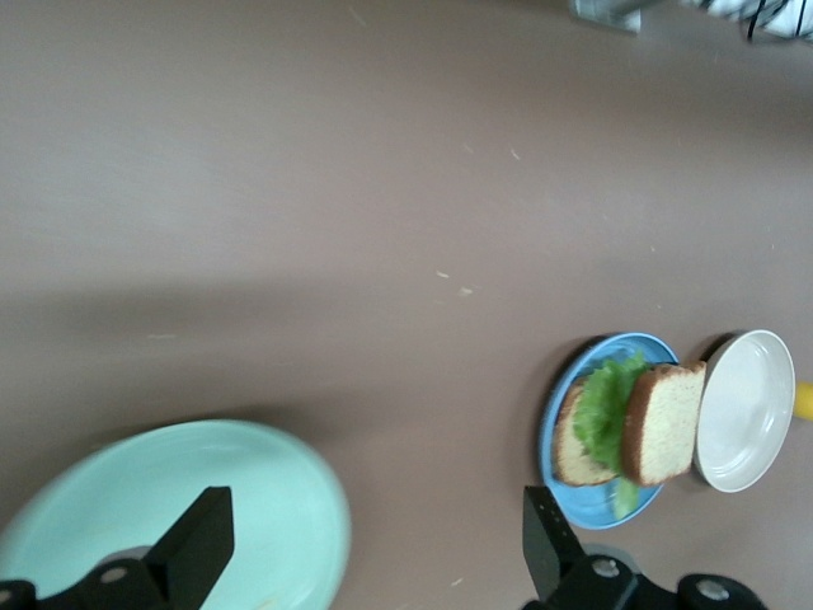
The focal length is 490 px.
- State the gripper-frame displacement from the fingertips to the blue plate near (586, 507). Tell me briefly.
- It's 18.6 cm right, 16.3 cm down and 31.3 cm forward.
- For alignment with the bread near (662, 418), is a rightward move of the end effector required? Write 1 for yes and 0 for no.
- 1
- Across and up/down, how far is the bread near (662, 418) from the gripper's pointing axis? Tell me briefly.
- Go 23.8 cm right and 6.0 cm down.
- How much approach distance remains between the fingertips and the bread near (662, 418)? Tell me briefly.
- Roughly 27.5 cm.
